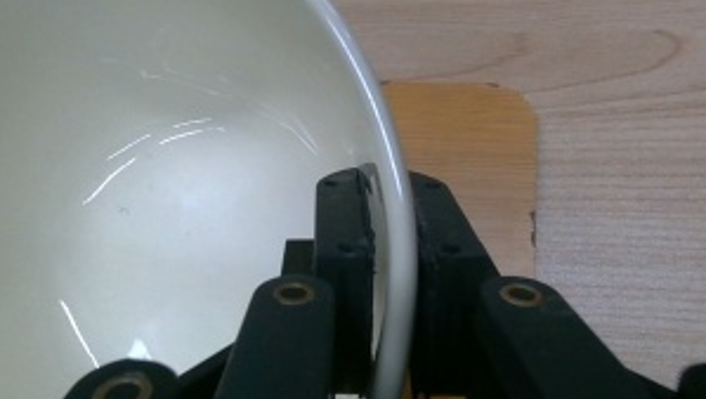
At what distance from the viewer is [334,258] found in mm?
77

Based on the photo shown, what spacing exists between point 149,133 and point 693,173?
6.28 inches

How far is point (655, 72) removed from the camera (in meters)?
0.146

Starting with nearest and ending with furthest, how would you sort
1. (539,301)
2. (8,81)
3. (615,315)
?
1. (539,301)
2. (615,315)
3. (8,81)

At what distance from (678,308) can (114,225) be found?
162mm

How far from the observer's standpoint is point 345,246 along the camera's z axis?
0.079 m

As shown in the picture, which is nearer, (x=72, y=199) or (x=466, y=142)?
(x=466, y=142)

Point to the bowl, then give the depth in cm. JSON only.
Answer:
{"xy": [93, 190], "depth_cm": 16.7}

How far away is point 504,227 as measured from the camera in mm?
138

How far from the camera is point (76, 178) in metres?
0.167

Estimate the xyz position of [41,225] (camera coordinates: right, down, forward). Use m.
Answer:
(-0.103, 0.009, 0.165)

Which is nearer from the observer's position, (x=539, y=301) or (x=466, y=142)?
(x=539, y=301)

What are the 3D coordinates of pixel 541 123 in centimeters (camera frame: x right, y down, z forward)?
(5.3, -2.2, 14.7)

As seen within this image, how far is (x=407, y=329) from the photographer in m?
0.077

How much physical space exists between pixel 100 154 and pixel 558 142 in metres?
0.143

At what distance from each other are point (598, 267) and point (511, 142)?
0.129ft

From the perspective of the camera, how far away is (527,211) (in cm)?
13.8

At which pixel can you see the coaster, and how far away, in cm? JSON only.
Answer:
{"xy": [468, 145], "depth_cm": 14.5}

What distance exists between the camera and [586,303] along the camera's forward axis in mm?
130
